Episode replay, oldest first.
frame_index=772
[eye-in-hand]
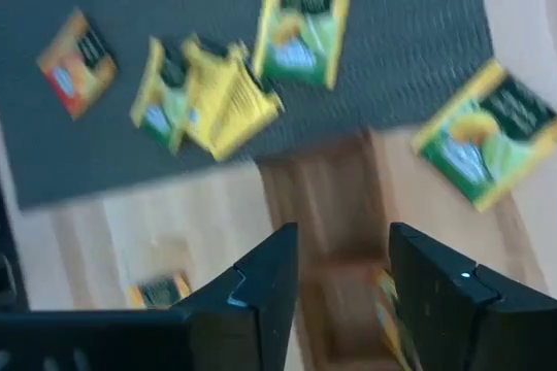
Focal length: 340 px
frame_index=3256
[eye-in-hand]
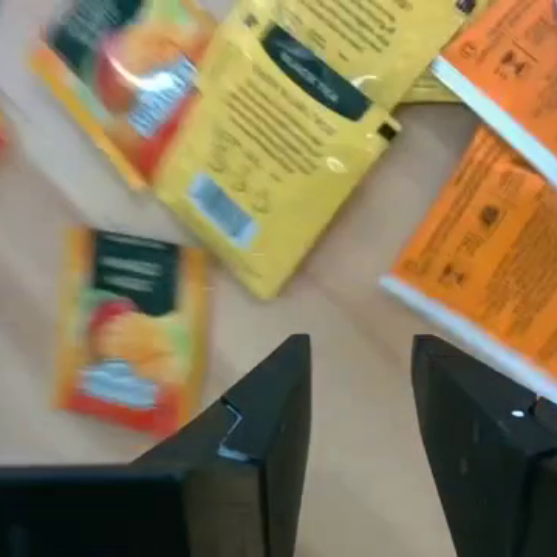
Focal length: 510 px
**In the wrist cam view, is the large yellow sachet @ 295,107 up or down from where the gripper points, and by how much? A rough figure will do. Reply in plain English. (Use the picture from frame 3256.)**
You need 50 millimeters up.

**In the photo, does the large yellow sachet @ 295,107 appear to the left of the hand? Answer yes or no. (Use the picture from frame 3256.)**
Yes.

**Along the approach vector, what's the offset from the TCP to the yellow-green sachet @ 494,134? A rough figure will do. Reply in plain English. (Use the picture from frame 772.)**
About 123 millimeters.

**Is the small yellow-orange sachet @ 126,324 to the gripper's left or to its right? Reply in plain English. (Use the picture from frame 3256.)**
Left, I think.

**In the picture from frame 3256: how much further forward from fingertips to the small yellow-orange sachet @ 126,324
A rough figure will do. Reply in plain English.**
Roughly 81 millimeters.

